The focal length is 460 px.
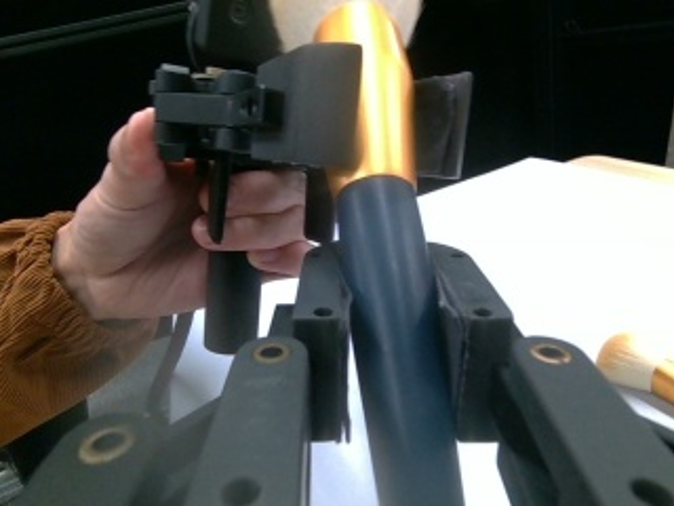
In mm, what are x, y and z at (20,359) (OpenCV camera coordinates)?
(-138, 46, 199)

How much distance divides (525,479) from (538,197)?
1.618 feet

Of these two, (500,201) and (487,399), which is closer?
(487,399)

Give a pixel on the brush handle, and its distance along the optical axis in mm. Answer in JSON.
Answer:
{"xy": [388, 317], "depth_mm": 77}

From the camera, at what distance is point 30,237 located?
0.665 feet

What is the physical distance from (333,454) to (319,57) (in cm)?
22.2

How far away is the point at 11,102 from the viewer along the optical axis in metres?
0.934

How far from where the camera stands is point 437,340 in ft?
0.262

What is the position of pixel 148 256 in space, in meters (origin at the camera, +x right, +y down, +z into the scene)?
(-0.078, 0.001, 0.191)

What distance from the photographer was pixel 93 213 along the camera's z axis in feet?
0.562

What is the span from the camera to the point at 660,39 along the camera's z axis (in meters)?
1.078

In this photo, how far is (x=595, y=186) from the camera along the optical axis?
1.617ft

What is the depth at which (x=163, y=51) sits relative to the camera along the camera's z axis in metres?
1.010

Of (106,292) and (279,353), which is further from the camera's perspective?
(106,292)

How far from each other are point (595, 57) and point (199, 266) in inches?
55.95

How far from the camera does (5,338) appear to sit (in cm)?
19.4

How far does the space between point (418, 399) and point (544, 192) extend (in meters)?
0.493

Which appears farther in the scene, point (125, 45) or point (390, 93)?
point (125, 45)
